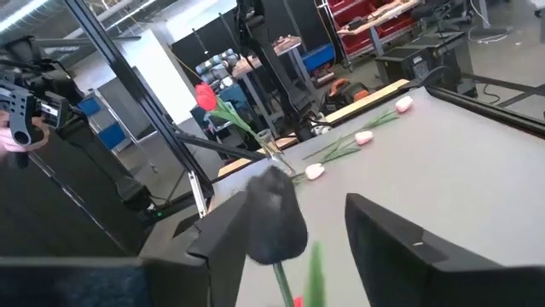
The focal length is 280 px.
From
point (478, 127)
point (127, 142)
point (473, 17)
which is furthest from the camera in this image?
point (127, 142)

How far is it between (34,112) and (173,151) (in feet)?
1.311

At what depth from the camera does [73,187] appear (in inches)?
94.23

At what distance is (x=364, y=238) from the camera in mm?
87

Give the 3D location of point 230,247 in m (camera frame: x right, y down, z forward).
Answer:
(-0.011, 0.025, 0.074)

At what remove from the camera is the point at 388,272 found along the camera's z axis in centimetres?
7.4

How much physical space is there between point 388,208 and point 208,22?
4.599 m

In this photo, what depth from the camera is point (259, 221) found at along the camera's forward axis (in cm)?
12.5

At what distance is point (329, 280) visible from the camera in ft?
1.390

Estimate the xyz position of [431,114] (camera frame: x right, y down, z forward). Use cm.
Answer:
(39.2, -9.5, 67.3)

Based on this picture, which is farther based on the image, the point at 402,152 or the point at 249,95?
the point at 249,95

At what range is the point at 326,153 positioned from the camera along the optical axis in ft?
2.499

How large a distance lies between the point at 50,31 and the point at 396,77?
4385mm

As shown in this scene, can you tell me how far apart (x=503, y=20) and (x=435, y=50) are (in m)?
1.945

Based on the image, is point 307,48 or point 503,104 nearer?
point 503,104

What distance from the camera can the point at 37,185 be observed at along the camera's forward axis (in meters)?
2.137

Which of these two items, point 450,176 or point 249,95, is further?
point 249,95

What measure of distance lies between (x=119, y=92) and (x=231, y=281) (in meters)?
5.039

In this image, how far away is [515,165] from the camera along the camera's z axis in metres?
0.436

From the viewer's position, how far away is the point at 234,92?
2756 millimetres

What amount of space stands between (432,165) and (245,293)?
42.0cm

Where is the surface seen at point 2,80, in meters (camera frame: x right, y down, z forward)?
(-0.419, -0.113, 0.428)

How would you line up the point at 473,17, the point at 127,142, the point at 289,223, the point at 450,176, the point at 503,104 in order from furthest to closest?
the point at 127,142 > the point at 473,17 > the point at 503,104 > the point at 450,176 > the point at 289,223
